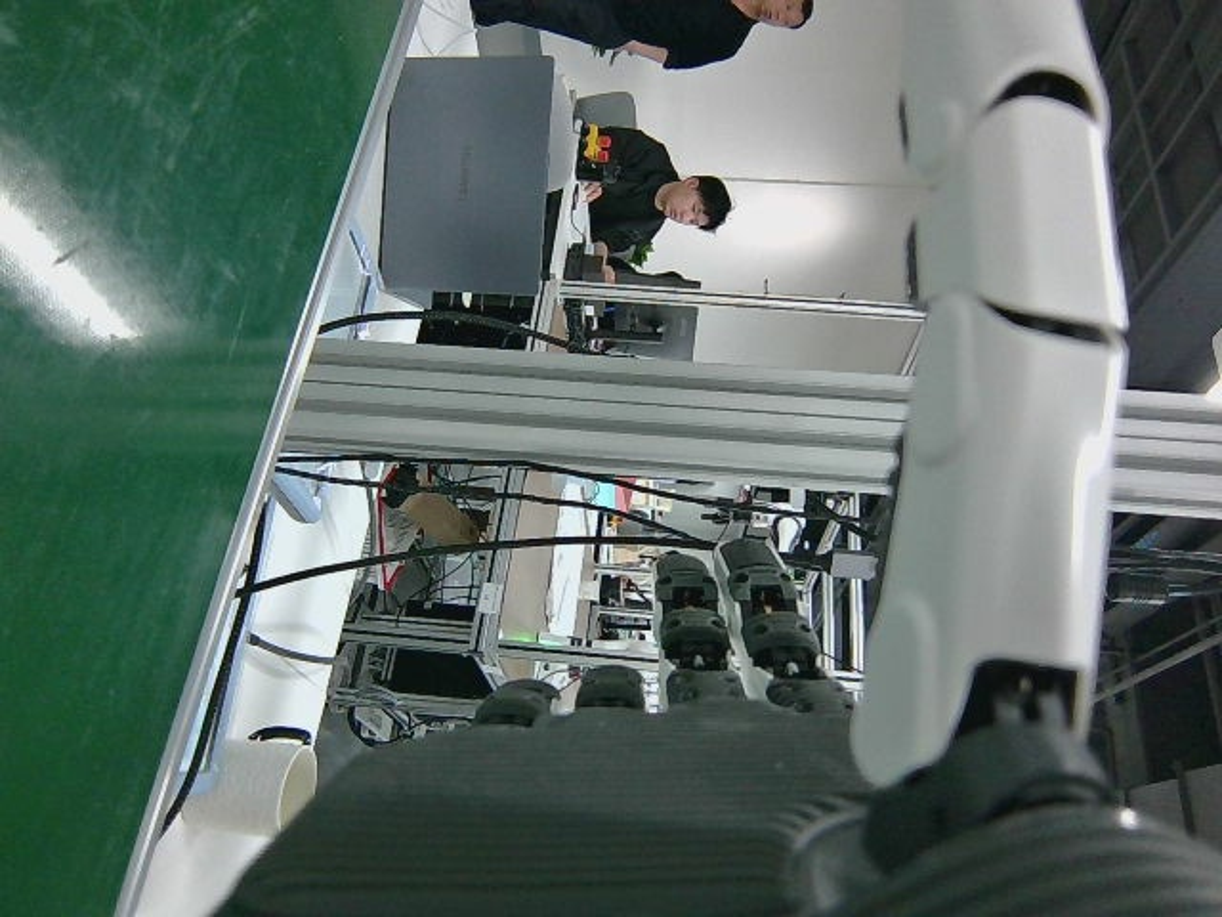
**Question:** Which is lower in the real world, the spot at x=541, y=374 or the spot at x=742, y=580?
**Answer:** It's the spot at x=541, y=374.

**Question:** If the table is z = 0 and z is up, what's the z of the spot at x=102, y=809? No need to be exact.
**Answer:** It's 0 cm up.

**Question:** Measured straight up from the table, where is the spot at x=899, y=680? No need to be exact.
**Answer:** Its height is 17 cm.

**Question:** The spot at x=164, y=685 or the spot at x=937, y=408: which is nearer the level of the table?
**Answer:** It's the spot at x=164, y=685.

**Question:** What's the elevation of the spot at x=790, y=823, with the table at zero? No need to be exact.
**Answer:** It's 16 cm up.

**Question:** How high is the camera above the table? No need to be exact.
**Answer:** It's 15 cm up.

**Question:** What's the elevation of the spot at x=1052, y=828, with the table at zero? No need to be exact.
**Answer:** Its height is 18 cm.

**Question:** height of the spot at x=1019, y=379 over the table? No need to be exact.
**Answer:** It's 18 cm up.

